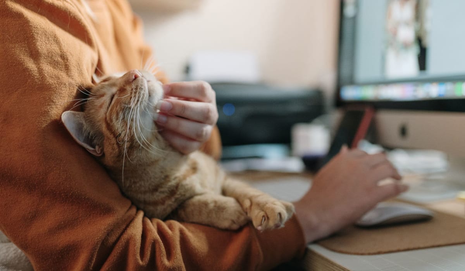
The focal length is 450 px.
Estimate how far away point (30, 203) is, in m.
0.451
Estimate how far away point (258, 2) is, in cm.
158.9
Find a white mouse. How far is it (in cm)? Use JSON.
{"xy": [393, 214], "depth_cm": 57.5}
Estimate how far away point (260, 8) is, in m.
1.591
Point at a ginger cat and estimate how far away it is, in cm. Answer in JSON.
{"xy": [160, 162], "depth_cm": 57.5}
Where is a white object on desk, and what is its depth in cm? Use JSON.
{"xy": [225, 67], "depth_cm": 140.6}
